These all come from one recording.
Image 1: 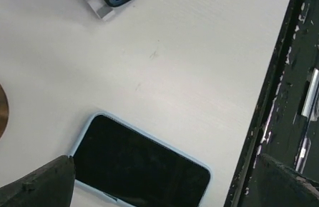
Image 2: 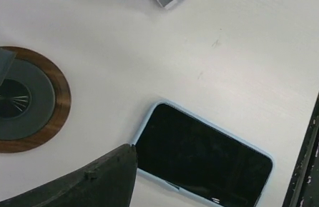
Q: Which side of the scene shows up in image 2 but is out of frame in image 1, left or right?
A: Left.
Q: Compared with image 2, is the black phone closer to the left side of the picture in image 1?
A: Yes.
